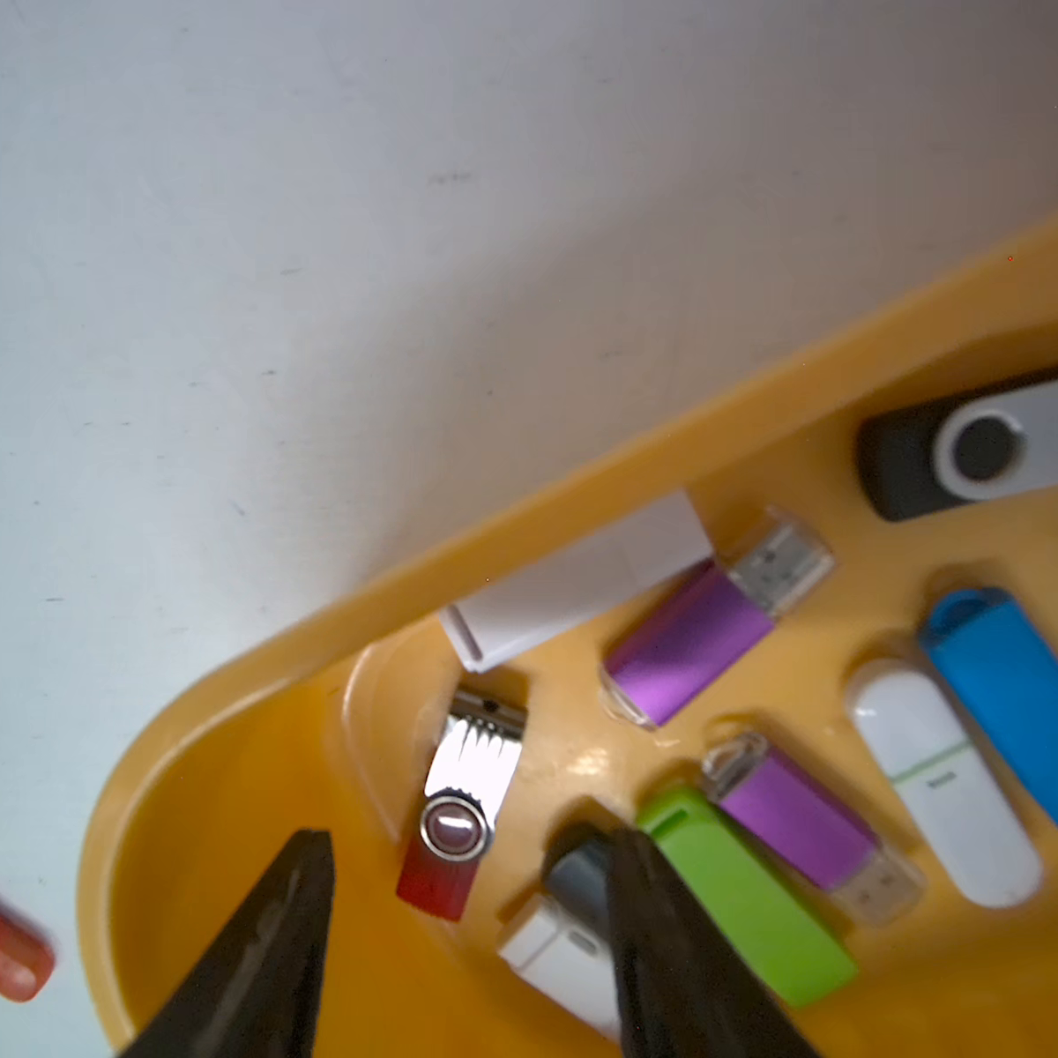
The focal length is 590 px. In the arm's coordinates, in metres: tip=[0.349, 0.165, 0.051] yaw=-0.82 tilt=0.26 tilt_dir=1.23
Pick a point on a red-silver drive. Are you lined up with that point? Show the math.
Red-silver drive: at (464, 808)
Where the gripper would land: (475, 736)
Offset right in the image ≈ -0.002 m
Offset up in the image ≈ -0.017 m
Image right, in the arm's axes = (cos(yaw), sin(yaw)) = (cos(-0.82), sin(-0.82)) = (0.682, -0.731)
Image up, in the arm's axes = (-sin(yaw), cos(yaw)) = (0.731, 0.682)
Move = offset right × image right + offset up × image up = -0.002 × (0.682, -0.731) + (-0.017) × (0.731, 0.682) = (-0.014, -0.010) m
Goal = tip + move = (0.349, 0.165) + (-0.014, -0.010) = (0.335, 0.155) m
Distance to move = √((-0.014)² + (-0.010)²) = 0.017 m
Lined up (within 0.02 m)? 0.017 < 0.02, so yes
